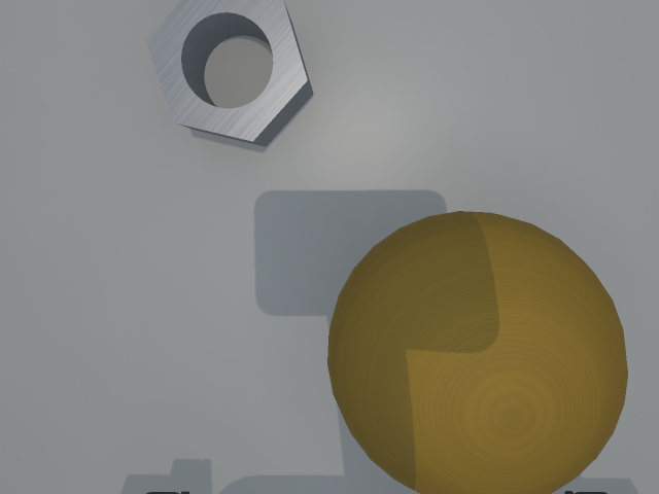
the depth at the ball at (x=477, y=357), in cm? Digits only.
8.9
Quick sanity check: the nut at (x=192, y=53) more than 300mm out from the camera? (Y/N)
N
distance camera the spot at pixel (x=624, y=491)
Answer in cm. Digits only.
16.4
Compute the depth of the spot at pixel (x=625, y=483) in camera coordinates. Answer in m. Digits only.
0.163
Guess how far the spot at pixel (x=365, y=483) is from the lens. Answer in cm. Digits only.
16.8
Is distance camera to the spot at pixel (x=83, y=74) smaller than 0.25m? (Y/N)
Y
